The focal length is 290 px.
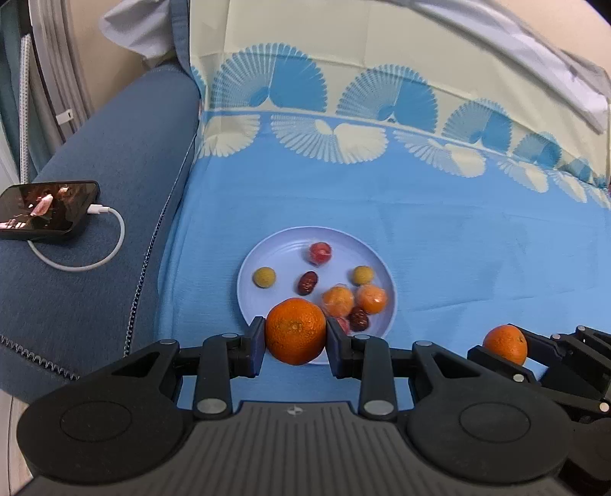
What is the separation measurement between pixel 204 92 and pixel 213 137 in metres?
0.11

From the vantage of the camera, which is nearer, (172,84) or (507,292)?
(507,292)

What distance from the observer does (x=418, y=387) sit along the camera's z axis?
0.260ft

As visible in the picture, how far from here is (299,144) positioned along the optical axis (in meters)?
0.58

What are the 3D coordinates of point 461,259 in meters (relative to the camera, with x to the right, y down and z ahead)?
(0.274, 0.008, 0.418)

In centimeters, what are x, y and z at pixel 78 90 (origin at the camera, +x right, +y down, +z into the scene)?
(-71.4, -53.9, 60.0)

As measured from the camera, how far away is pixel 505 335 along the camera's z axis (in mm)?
147

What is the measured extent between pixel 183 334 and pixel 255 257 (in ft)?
0.44

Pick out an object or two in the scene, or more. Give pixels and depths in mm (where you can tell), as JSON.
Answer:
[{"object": "blue patterned cloth", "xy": [439, 237], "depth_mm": 447}, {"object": "phone", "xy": [46, 211]}, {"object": "dark blue armrest", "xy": [96, 229], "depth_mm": 225}, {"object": "pale blue plate", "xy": [267, 301]}]

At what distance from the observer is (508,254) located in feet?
1.41

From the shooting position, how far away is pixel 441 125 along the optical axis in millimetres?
633

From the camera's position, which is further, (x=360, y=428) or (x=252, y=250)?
(x=252, y=250)

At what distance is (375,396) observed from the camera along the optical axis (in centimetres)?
6.4

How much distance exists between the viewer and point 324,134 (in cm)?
60.0

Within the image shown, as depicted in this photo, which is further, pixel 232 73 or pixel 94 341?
pixel 232 73

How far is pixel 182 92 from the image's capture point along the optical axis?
0.47 m

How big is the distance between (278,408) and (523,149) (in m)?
1.03

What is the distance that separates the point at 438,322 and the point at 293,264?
0.707ft
